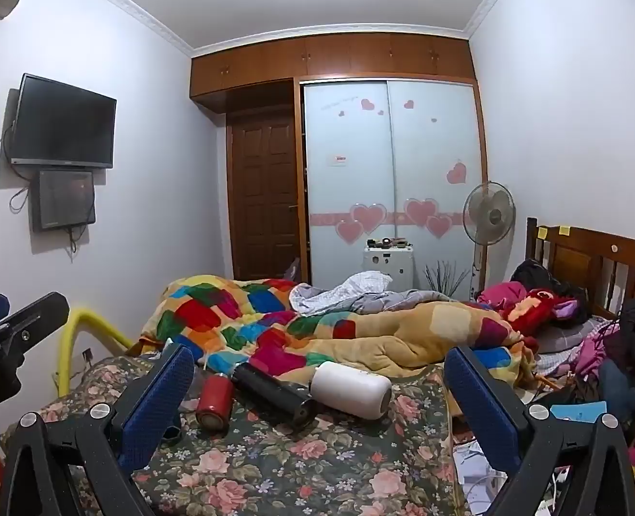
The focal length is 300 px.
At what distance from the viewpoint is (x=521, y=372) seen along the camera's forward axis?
0.727 meters

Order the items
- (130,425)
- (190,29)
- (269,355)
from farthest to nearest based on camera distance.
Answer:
(190,29) > (269,355) > (130,425)

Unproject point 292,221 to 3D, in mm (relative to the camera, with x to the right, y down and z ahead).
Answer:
(-255, -371, 3023)

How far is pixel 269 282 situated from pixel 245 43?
219.5cm

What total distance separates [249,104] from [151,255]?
72.55 inches

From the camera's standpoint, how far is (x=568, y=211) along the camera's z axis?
107.7cm

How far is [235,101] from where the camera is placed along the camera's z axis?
2.580m

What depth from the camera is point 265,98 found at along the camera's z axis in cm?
260.1

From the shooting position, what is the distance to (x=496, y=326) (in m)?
0.777

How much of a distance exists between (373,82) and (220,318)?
2.154 m

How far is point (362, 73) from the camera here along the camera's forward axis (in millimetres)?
2094

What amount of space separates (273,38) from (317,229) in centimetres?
177.1

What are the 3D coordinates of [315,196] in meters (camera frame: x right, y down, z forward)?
(-0.015, -0.491, 2.373)

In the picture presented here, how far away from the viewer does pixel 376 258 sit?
2.051m

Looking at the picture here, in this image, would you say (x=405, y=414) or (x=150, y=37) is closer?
(x=405, y=414)

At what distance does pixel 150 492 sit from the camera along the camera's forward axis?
292 millimetres

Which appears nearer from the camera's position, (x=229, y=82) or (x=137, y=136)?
(x=137, y=136)

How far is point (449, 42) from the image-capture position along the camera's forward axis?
192.8 centimetres

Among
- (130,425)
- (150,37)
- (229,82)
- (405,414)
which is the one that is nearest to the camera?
(130,425)

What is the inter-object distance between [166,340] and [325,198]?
5.695 feet

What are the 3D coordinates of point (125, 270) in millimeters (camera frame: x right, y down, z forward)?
(-1228, 75, 1621)

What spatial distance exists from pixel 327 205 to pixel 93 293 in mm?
1810

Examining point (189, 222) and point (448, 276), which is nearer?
point (448, 276)
